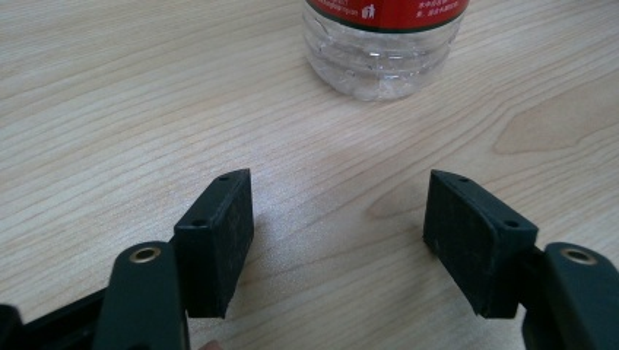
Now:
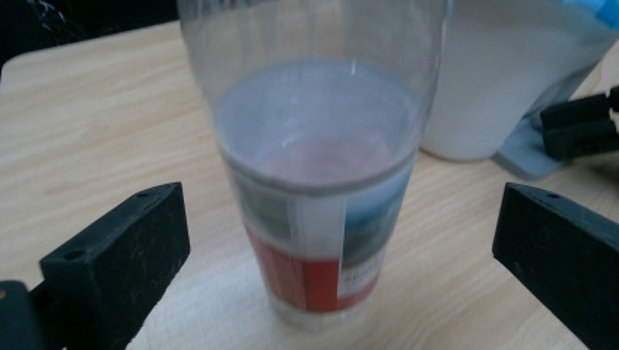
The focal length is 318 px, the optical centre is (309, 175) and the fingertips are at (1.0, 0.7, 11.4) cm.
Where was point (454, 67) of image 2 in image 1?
out of view
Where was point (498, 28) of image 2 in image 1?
out of view
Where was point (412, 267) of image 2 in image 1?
[487, 54]
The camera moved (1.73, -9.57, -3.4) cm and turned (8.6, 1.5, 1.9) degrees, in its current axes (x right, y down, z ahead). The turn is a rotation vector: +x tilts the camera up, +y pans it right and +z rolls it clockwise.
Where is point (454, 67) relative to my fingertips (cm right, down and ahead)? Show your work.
Match in image 1: out of view, so can't triangulate
Estimated depth: about 19.8 cm
Right of the camera = (x - centre x) * depth / focal length = (454 - 309) * 19.8 / 318 = 9.0 cm
Down from the camera = (y - centre y) * depth / focal length = (67 - 175) * 19.8 / 318 = -6.7 cm
From the fingertips = (right, down, depth) - fingertips = (9.0, -6.7, 19.8) - (1.0, 0.7, 11.4) = (8.0, -7.4, 8.4) cm
Between the fingers? no
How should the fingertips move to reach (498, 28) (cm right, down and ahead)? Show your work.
Match in image 1: out of view, so can't triangulate
Estimated depth: about 17.1 cm
Right of the camera: about 10.3 cm
Down from the camera: about -8.0 cm
From the fingertips = (right, down, depth) - fingertips = (10.3, -8.0, 17.1) - (1.0, 0.7, 11.4) = (9.3, -8.7, 5.7) cm
Between the fingers? no
